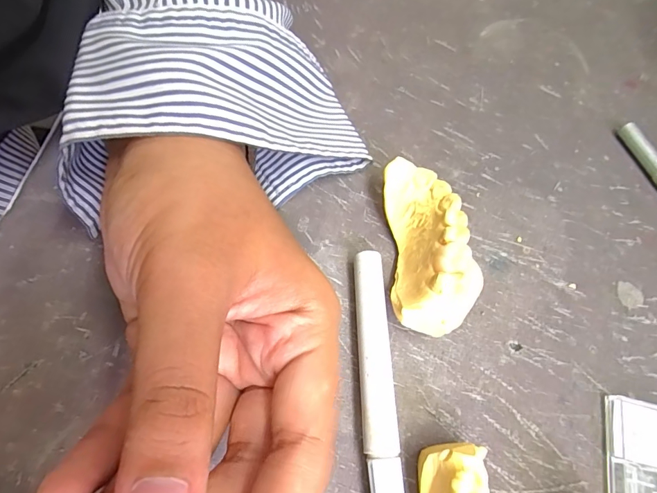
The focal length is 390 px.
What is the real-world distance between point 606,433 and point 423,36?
0.211 meters

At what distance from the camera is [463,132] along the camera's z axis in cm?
19.7

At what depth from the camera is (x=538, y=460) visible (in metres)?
0.136

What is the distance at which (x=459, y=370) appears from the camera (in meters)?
0.148

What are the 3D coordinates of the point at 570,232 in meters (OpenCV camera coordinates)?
(0.108, -0.006, 0.173)

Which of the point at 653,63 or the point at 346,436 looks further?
the point at 653,63

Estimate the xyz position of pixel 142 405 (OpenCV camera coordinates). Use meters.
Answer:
(-0.038, 0.032, 0.079)

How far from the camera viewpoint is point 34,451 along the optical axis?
0.447 ft

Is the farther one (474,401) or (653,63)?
(653,63)

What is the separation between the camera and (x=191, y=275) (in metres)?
0.091

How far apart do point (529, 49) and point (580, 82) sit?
0.034 meters

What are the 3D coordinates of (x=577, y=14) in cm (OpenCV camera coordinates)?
(15.3, -14.3, 23.8)

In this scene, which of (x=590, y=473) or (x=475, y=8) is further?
(x=475, y=8)

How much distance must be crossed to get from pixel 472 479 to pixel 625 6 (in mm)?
286

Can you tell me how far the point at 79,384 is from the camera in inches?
5.71

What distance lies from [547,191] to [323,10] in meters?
0.165

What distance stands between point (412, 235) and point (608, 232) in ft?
0.298

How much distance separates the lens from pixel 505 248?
17.0 centimetres

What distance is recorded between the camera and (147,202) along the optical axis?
0.102 metres

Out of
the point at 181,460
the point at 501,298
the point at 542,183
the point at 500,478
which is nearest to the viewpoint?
the point at 181,460

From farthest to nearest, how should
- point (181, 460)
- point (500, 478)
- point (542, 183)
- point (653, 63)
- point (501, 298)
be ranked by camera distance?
point (653, 63), point (542, 183), point (501, 298), point (500, 478), point (181, 460)

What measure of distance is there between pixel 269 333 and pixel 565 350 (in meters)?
0.118

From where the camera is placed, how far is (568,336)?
0.154 meters
